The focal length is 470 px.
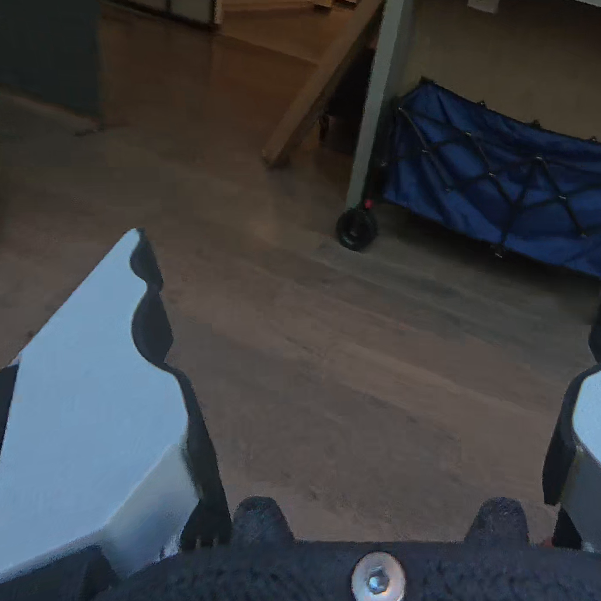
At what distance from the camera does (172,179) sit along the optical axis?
6.962 feet

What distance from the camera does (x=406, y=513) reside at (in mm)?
1070

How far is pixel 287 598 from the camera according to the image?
0.175 ft

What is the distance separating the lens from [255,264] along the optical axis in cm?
171.5

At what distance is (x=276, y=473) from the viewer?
3.688 ft

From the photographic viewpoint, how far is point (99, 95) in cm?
232.7

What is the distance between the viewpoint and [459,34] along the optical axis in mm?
1767

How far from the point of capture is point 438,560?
0.053 meters

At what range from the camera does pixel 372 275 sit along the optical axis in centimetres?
175.0
